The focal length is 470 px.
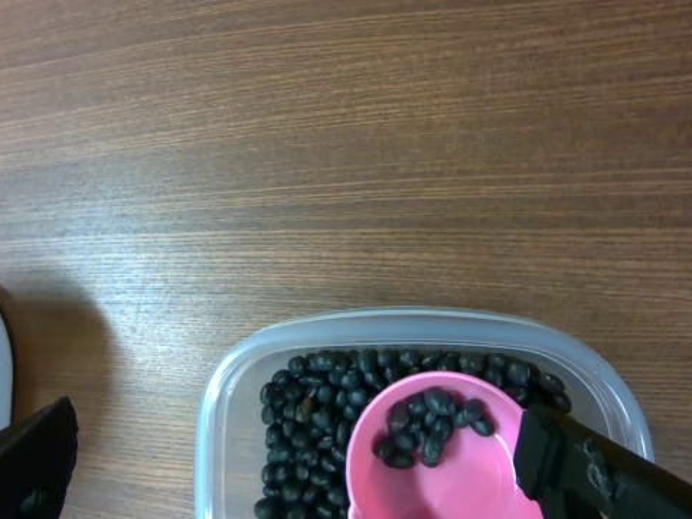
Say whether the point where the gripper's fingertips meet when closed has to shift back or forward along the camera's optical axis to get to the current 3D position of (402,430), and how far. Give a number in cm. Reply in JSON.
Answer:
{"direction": "forward", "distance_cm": 10.8}

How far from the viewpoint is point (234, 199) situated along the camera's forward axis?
0.905 feet

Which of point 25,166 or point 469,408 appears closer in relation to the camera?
point 469,408

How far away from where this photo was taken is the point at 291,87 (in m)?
0.278

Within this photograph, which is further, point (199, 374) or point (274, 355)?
point (199, 374)

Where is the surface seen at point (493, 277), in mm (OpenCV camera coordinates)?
(73, 9, 240)

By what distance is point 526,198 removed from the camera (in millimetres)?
242

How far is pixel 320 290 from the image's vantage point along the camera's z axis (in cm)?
25.7

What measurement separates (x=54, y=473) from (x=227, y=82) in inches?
10.09

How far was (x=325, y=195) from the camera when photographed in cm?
26.4

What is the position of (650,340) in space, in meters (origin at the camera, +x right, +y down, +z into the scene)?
(0.137, 0.037, 0.223)

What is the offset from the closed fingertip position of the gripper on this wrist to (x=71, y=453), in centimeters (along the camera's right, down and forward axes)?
(-4.6, 0.5, -0.6)

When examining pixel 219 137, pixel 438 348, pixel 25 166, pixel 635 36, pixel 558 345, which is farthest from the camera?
pixel 25 166

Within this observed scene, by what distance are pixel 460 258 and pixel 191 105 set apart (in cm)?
19.1

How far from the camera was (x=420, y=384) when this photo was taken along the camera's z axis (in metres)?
0.197

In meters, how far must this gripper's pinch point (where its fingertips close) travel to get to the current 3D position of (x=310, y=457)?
0.126

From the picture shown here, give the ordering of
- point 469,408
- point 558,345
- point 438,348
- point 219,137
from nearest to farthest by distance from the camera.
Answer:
point 558,345 → point 469,408 → point 438,348 → point 219,137

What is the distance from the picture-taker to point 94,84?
0.310 meters

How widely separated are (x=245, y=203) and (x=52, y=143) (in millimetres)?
161

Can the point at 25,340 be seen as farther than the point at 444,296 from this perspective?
Yes

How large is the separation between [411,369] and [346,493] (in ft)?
0.197

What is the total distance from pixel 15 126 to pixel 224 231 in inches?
7.69

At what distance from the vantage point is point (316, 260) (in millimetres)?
260

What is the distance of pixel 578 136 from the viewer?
0.241 m

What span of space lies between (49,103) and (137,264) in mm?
146

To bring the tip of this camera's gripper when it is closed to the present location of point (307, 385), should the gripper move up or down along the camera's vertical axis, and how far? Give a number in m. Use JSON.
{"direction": "down", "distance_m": 0.025}

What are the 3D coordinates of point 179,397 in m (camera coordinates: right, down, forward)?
(-0.098, 0.081, 0.267)
